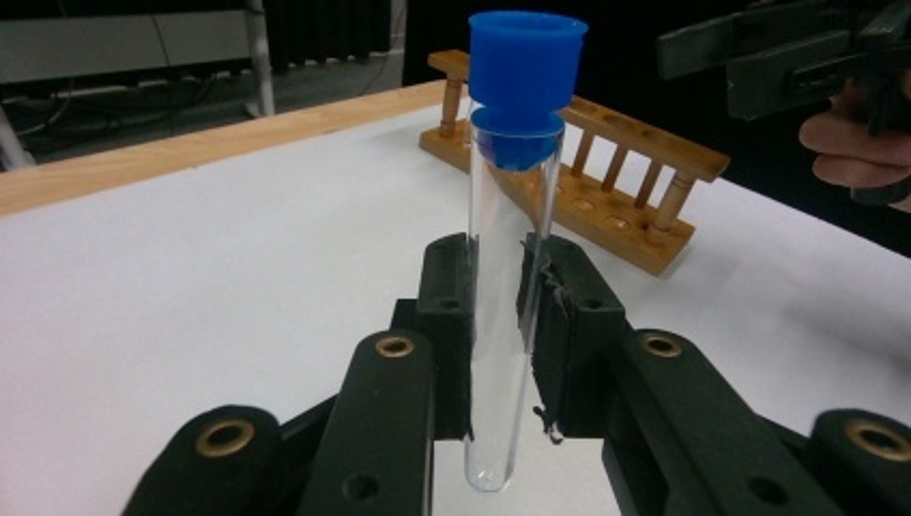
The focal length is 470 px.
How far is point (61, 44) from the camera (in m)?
1.289
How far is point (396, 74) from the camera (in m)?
2.437
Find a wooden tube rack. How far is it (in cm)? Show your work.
Position in the image: (637, 231)
Endpoints: (593, 241), (650, 125)
Size in pixels = √((650 − 593)² + (241 − 125)²) = 129 px
Real size ≈ 9.0 cm
Depth = focal length × real size / size in pixels = 470 × 9.0 / 129 = 32.8 cm
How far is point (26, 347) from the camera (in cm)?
22.1
